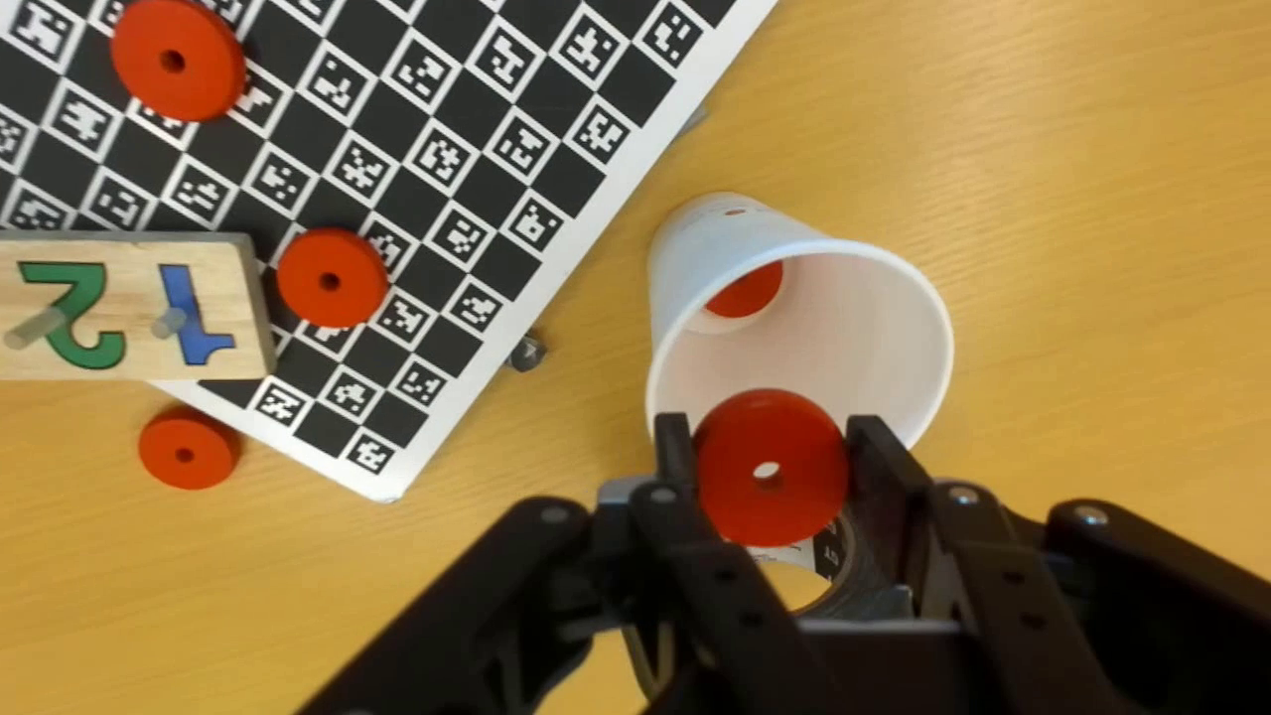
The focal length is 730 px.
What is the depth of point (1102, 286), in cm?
33.5
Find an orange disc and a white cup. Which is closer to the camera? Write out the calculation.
Orange disc: at (773, 486), depth ≈ 16.6 cm
White cup: at (844, 338), depth ≈ 25.9 cm
Compare the depths: 16.6 < 25.9
Closer: orange disc
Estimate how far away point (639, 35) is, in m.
0.242
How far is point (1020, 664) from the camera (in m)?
0.079
